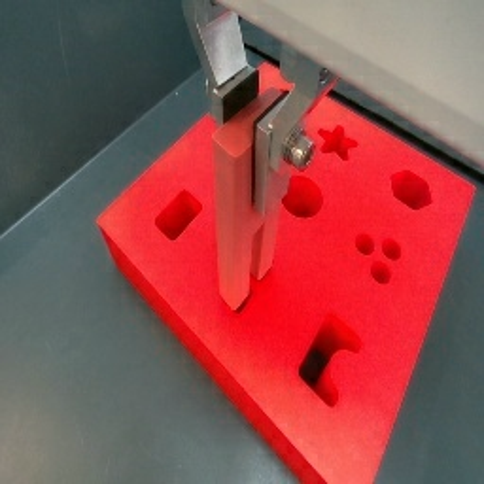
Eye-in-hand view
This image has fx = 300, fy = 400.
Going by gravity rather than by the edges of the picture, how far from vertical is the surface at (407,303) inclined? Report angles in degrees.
90
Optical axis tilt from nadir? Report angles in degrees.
36
